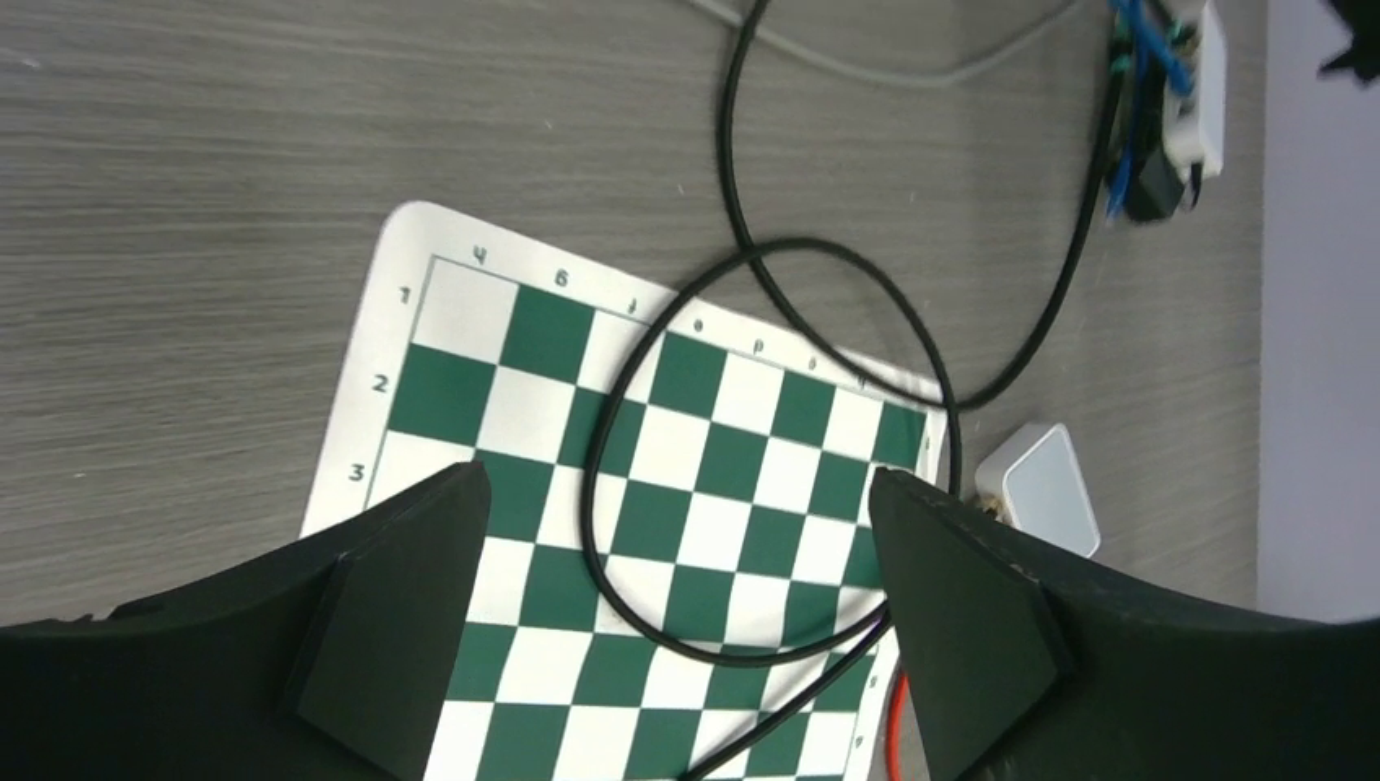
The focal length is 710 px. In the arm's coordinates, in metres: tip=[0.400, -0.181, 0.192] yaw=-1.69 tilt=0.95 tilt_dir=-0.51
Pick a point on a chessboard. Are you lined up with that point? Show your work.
Chessboard: pixel (500, 324)
Spot straight below the gripper: (486, 426)
Error right in the picture ≈ 0.006 m
Error up in the picture ≈ 0.044 m
Picture right, in the arm's axes = (cos(yaw), sin(yaw)) = (cos(-1.69), sin(-1.69)) = (-0.119, -0.993)
Picture up, in the arm's axes = (-sin(yaw), cos(yaw)) = (0.993, -0.119)
Move = error right × picture right + error up × picture up = 0.006 × (-0.119, -0.993) + 0.044 × (0.993, -0.119) = (0.043, -0.011) m
New position = tip + move = (0.400, -0.181) + (0.043, -0.011) = (0.443, -0.192) m
Length of the move = √(0.043² + (-0.011)²) = 0.044 m
Lined up (within 0.02 m)? 0.044 ≥ 0.02, so no
